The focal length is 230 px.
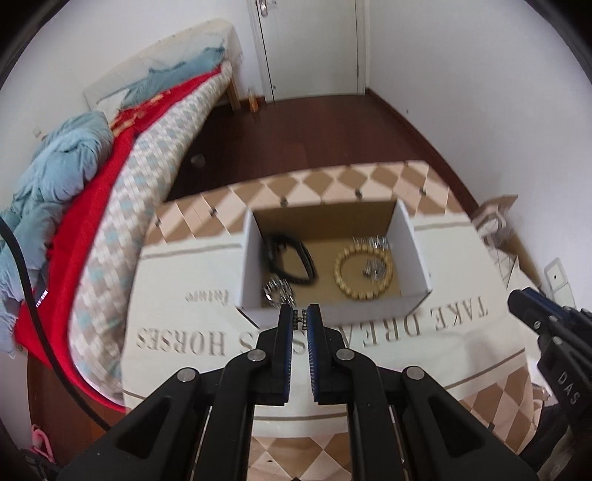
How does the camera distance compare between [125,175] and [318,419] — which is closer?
[318,419]

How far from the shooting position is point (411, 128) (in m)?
1.207

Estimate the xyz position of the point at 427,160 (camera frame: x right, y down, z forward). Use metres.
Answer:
(0.763, -0.528, 1.099)

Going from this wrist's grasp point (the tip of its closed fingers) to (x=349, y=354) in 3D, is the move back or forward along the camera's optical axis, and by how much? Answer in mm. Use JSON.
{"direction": "back", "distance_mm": 51}

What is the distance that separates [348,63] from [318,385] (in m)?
2.250

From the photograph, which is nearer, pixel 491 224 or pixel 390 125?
pixel 491 224

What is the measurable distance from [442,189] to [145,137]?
33.26 inches

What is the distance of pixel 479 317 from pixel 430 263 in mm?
107

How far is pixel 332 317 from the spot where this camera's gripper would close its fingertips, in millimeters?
96

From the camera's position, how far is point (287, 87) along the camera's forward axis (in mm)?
1665

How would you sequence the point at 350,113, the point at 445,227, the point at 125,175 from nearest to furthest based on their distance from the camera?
the point at 445,227 → the point at 125,175 → the point at 350,113

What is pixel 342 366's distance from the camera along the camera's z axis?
74mm

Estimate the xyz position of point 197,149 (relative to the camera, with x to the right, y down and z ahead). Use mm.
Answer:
(-706, -714, 1379)

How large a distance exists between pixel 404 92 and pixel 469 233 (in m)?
1.417

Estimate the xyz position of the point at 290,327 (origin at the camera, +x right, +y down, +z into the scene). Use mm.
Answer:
(-4, 36, 103)

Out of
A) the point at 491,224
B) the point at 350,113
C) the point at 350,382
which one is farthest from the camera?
the point at 350,113

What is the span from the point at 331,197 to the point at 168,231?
0.936 feet

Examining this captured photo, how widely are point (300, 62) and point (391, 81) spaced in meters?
0.798

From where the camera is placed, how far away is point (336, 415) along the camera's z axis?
18.8 cm

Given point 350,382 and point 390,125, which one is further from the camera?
point 390,125

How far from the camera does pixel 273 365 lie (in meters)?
0.078

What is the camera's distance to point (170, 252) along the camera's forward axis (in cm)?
32.6

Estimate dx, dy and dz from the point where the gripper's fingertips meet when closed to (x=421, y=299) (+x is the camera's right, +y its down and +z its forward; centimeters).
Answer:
(12.2, 1.3, 6.5)

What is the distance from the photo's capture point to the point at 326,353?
83 millimetres

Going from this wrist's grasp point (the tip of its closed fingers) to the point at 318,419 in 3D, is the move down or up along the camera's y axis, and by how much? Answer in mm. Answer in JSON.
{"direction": "down", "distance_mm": 141}

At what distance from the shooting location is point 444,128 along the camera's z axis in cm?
88.7

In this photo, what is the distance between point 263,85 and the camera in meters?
1.614
